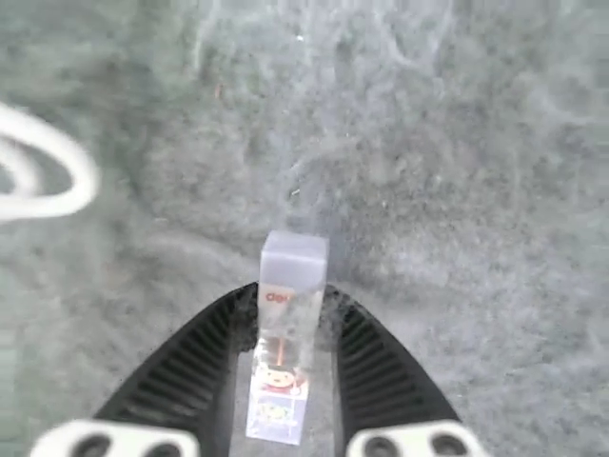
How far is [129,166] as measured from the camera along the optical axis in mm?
161

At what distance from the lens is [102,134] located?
15.8 centimetres

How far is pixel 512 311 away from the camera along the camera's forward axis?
0.16 meters

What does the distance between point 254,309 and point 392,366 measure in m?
0.04

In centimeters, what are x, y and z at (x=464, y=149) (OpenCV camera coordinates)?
(5.2, -2.7, 14.8)

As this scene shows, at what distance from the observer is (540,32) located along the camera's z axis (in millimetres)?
136

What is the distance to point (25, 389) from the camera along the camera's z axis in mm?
192

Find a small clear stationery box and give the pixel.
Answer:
(287, 324)

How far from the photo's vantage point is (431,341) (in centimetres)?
16.9

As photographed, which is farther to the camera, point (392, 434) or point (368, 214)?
point (368, 214)

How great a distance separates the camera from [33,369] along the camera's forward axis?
0.618ft

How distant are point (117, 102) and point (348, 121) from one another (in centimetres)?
8.3

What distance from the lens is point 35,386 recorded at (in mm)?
191

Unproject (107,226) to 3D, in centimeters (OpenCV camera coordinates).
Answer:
(-8.0, -0.1, 16.8)

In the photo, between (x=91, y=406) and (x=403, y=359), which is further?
(x=91, y=406)

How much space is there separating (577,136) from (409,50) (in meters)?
0.06

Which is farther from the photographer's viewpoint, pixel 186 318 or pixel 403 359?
pixel 186 318

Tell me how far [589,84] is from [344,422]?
0.426 ft
